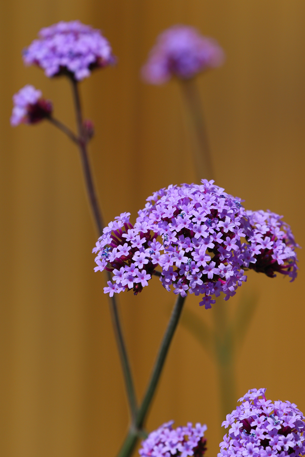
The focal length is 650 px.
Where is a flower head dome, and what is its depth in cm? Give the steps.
Location: (179, 243)
Edge pixels: (96, 258), (248, 231)
Size in the image = √((248 - 96)² + (258 - 231)²) = 154 px
Real size ≈ 4.0 cm
Depth = focal length · real size / size in the image = 650 · 4.0 / 154 = 16.9 cm
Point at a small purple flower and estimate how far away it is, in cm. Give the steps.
Location: (69, 50)
Edge pixels: (23, 51), (111, 50)
Size in the image = √((111 - 23)² + (51 - 50)²) = 88 px
Real size ≈ 2.7 cm
Depth = focal length · real size / size in the image = 650 · 2.7 / 88 = 19.9 cm
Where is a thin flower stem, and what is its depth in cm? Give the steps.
Location: (100, 231)
Edge pixels: (73, 81), (133, 421)
Size in the image = √((133 - 73)² + (421 - 81)²) = 345 px
Real size ≈ 10.7 cm
Depth = focal length · real size / size in the image = 650 · 10.7 / 345 = 20.2 cm
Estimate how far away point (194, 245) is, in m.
0.165
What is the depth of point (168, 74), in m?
0.281
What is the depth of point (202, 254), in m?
0.163
